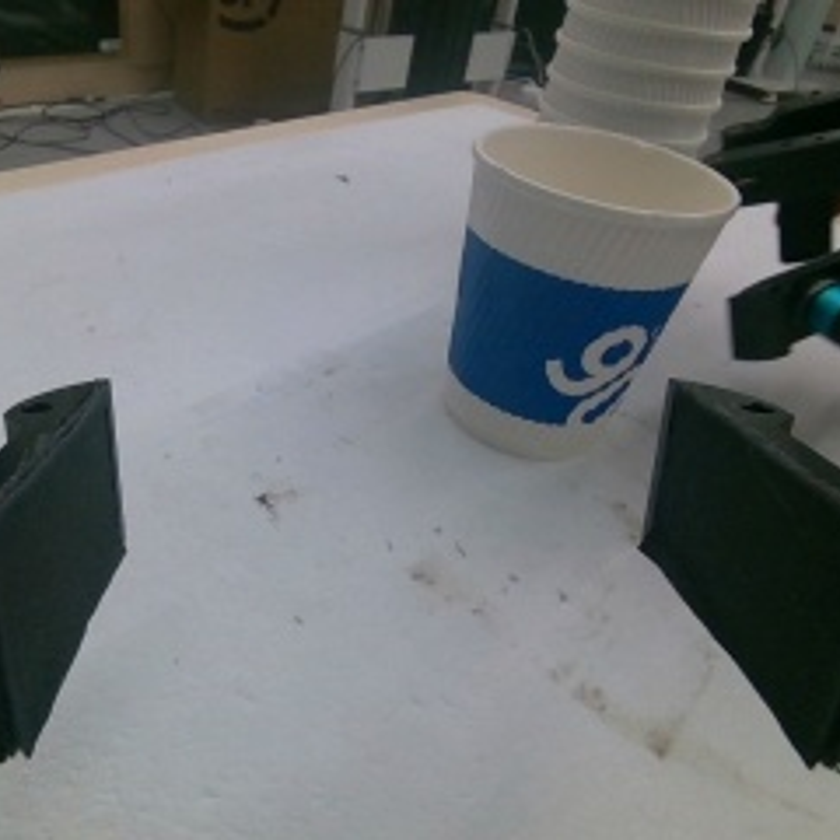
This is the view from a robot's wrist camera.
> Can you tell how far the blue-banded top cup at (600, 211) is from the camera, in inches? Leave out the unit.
8.0
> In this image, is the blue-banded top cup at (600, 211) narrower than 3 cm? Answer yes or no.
no
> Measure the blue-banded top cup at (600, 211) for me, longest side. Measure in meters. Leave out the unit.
0.106
